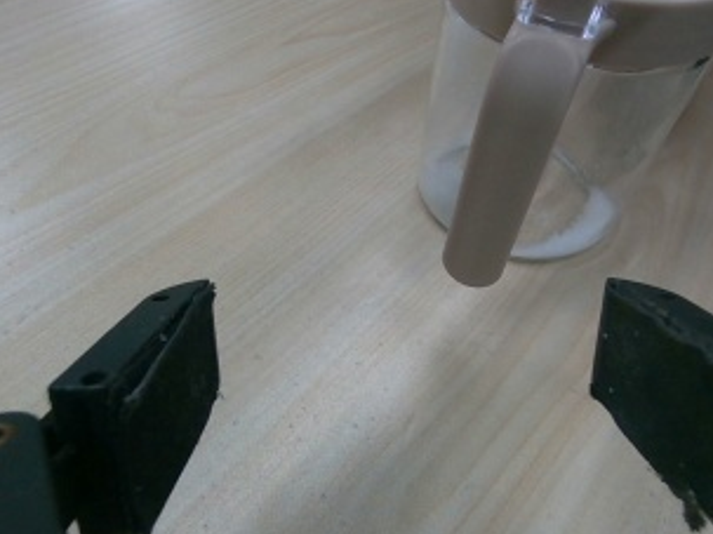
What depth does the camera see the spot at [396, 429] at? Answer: 14.4 centimetres
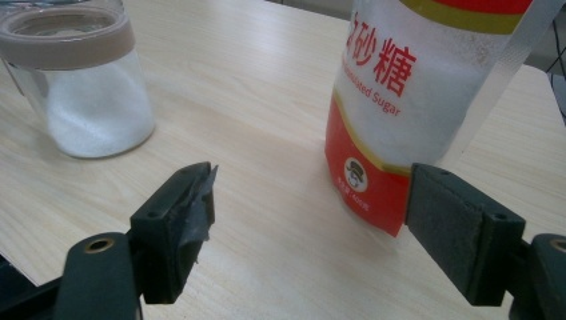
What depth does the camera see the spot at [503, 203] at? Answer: 23.2 centimetres
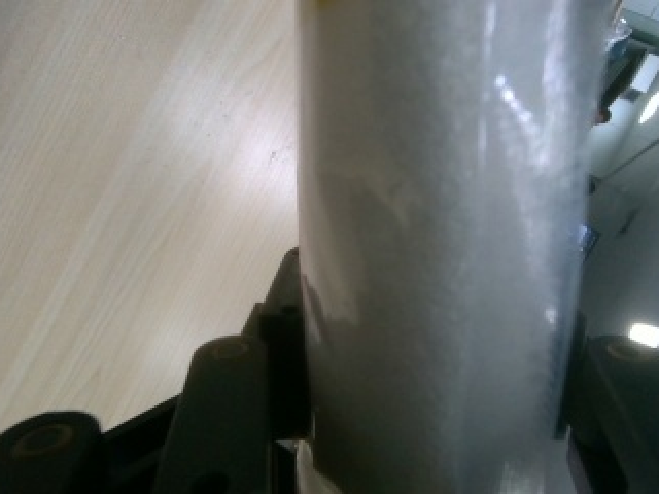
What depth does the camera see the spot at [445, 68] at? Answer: 5.6 centimetres
